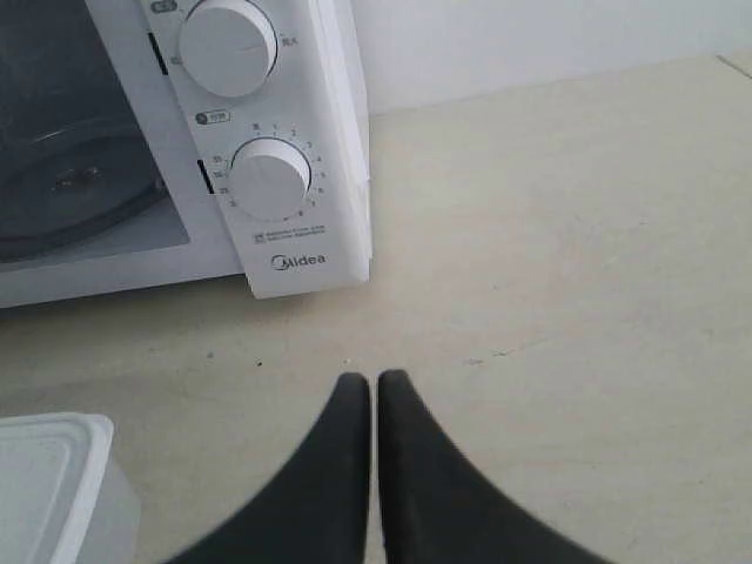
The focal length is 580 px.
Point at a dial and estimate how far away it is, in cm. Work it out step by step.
Location: (272, 179)
Edges: (231, 165), (306, 193)
Apparent size = √((306 - 231)² + (193 - 165)²) = 80 px
Physical size ≈ 4.3 cm
Distance from the camera = focal length · physical size / apparent size = 580 · 4.3 / 80 = 31.2 cm
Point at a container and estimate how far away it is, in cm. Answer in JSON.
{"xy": [47, 482], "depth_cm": 23.4}
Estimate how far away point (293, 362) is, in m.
0.367
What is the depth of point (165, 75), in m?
0.297
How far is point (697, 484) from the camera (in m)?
0.263
